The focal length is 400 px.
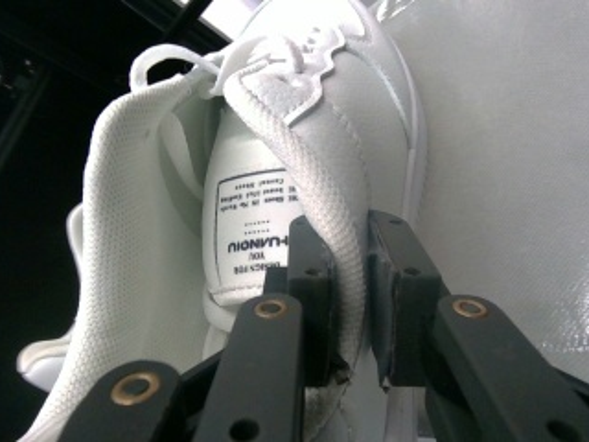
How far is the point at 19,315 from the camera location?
111.4 centimetres

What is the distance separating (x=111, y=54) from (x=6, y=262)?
719 mm

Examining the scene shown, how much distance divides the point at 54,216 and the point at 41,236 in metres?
0.069

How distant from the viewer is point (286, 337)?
6.5cm

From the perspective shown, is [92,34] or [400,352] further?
[92,34]

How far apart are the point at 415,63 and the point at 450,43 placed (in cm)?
2.3

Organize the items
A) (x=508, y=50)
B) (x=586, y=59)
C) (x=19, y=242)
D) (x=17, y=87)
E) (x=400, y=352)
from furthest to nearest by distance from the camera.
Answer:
(x=17, y=87)
(x=19, y=242)
(x=508, y=50)
(x=586, y=59)
(x=400, y=352)

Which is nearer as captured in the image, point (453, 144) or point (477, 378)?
point (477, 378)

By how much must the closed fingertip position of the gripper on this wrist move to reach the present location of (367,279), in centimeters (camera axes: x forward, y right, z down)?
(-1.9, 0.4, 0.7)

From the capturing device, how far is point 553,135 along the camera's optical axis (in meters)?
0.158

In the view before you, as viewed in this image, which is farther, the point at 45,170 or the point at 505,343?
the point at 45,170

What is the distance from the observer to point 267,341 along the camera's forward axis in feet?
0.211

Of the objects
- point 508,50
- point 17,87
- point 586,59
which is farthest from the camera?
point 17,87

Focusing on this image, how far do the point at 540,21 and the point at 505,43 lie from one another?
17mm

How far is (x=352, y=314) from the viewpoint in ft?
0.292

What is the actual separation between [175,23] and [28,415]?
1243mm

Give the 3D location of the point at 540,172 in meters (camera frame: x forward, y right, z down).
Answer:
(0.156, 0.099, -0.020)

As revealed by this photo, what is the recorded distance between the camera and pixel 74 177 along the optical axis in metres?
1.265

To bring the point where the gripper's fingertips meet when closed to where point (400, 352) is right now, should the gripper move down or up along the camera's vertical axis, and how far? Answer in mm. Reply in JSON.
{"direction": "down", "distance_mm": 20}

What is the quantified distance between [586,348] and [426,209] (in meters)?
0.087

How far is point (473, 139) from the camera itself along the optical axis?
0.186 m

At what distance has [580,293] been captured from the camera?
0.130m

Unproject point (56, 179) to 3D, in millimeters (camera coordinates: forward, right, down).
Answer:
(1228, -717, -125)

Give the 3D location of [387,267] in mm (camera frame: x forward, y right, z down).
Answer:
(81, 19, 10)

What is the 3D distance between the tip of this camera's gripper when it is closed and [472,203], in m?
0.091

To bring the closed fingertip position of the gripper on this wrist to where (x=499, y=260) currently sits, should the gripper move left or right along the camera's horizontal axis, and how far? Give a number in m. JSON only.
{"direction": "right", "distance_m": 0.068}

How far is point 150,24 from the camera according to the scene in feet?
4.297
